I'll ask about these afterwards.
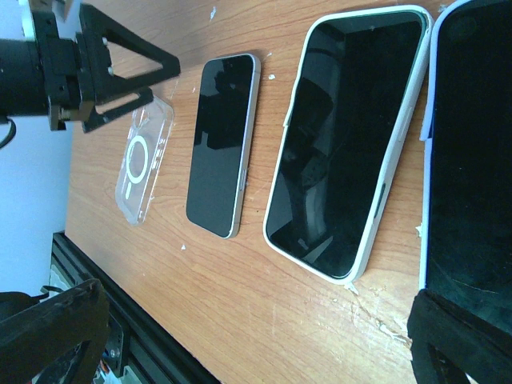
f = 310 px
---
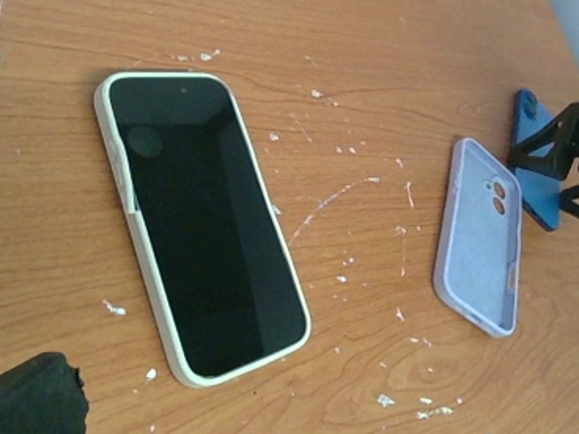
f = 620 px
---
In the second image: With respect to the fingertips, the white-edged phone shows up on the left side of the frame.
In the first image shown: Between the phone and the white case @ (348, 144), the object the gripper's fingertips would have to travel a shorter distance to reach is the white case.
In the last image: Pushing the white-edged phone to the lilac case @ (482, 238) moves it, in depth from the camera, farther
